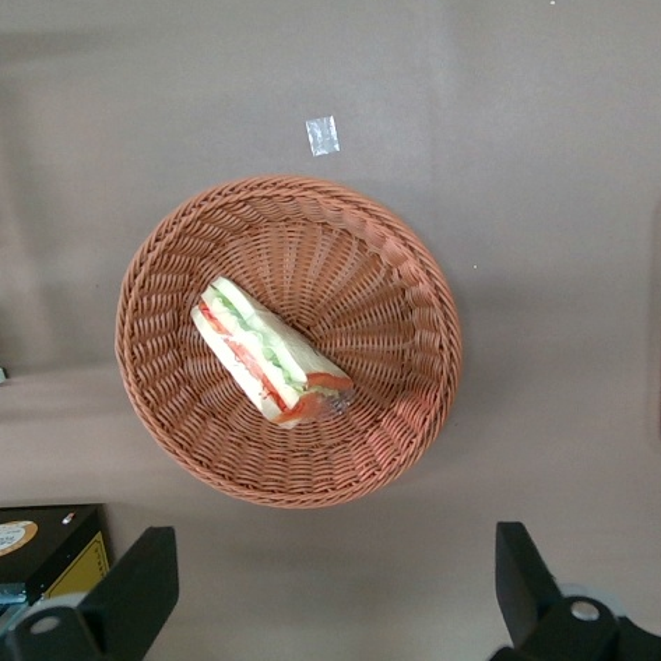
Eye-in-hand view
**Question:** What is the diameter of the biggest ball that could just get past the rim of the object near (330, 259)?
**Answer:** 275 mm

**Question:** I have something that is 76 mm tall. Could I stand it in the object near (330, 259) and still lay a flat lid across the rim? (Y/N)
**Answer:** N

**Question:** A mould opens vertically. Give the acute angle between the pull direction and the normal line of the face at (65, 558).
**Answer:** 88 degrees

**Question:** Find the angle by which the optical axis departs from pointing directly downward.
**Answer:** 15 degrees

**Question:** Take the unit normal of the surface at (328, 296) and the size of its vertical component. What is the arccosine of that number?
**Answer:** 0 degrees

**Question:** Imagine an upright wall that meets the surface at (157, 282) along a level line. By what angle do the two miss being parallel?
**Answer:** 28 degrees

